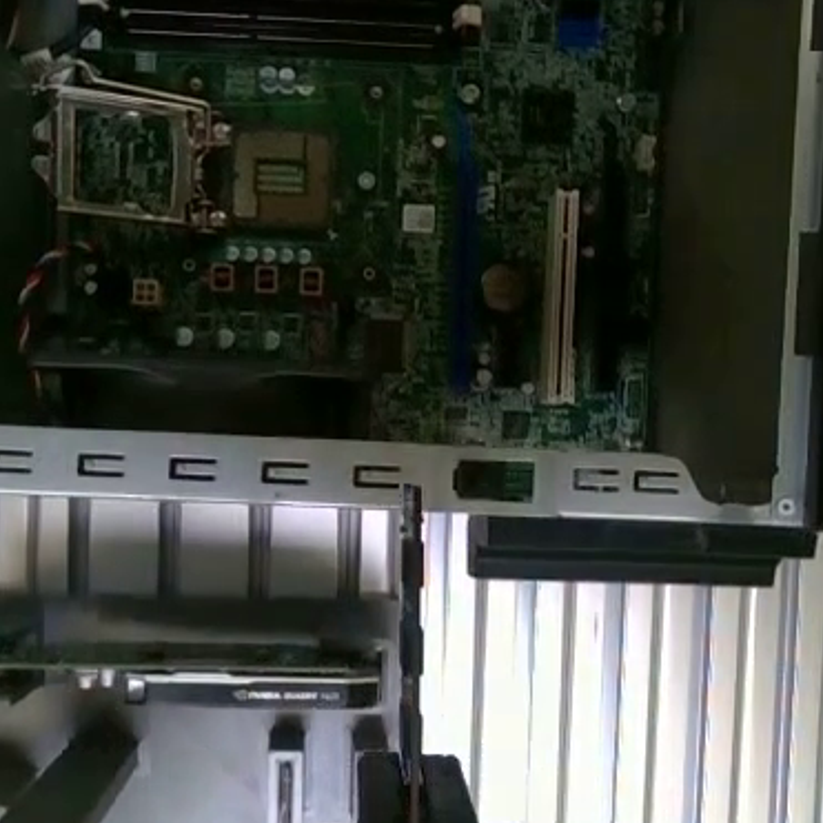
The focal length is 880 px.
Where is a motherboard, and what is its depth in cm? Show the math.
Location: (362, 196)
Edge pixels: (42, 174), (655, 214)
Span in the image = sqrt((655 - 42)^2 + (214 - 174)^2) = 614 px
True span: about 24.9 cm
Depth = focal length * true span / span in the image = 880 * 24.9 / 614 = 35.7 cm
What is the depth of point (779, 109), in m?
0.232
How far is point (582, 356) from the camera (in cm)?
36.9
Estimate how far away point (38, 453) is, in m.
0.209
